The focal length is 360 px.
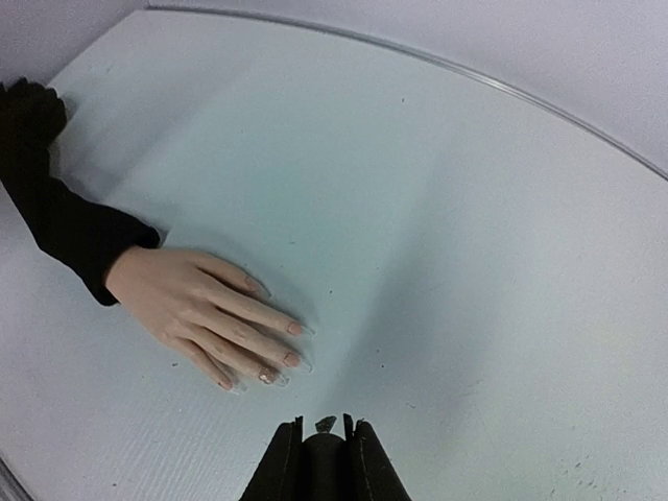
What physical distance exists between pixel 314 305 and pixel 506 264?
0.182m

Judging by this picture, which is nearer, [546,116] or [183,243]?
[183,243]

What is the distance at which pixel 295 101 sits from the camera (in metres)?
0.408

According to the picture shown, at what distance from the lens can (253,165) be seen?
14.43 inches

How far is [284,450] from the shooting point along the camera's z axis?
2.95 inches

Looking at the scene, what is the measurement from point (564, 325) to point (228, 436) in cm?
31.0

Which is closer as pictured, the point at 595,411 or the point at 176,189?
the point at 595,411

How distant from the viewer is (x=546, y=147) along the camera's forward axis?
0.371 metres

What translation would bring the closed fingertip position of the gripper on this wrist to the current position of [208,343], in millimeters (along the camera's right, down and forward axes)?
(-94, 21, 170)

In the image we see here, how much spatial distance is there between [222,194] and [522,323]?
0.312 m

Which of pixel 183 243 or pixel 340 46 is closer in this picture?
pixel 183 243

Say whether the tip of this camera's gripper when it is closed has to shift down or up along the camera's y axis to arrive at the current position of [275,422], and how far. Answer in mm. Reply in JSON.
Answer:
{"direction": "down", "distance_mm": 83}

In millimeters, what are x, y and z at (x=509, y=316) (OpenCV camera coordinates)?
(162, 58, 286)

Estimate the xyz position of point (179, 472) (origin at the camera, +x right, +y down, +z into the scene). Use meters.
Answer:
(-0.120, 0.181, 0.239)

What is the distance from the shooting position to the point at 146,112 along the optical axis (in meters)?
0.420

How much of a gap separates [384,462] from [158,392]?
0.263 m

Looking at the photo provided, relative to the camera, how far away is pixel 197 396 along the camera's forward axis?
26.8 centimetres

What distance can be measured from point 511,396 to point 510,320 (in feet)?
0.217

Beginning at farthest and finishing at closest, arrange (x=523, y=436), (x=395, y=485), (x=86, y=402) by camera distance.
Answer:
1. (x=86, y=402)
2. (x=523, y=436)
3. (x=395, y=485)

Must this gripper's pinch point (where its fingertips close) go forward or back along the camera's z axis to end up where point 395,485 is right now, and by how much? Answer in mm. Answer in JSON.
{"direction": "back", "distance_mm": 32}

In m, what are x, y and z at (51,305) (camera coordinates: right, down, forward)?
(-0.294, 0.058, 0.304)

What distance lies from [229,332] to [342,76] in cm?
34.4

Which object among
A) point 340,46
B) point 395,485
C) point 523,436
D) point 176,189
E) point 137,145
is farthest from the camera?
point 340,46

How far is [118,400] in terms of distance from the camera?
26.5cm

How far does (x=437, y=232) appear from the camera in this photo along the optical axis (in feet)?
1.065

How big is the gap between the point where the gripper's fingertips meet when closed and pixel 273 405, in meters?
0.189

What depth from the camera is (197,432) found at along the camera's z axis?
254 mm
